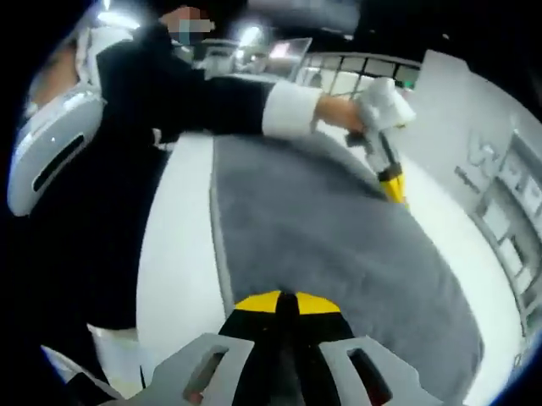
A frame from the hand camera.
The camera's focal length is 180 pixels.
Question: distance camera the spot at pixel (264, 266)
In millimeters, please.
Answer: 140

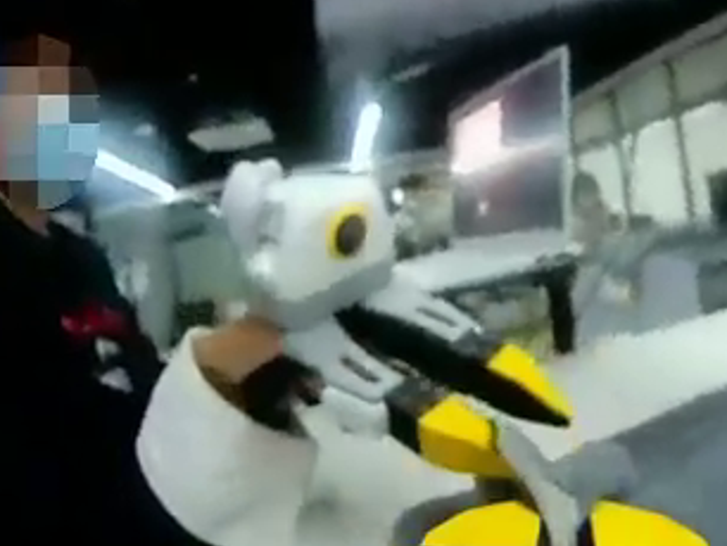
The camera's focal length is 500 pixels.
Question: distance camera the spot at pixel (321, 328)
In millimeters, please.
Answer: 256

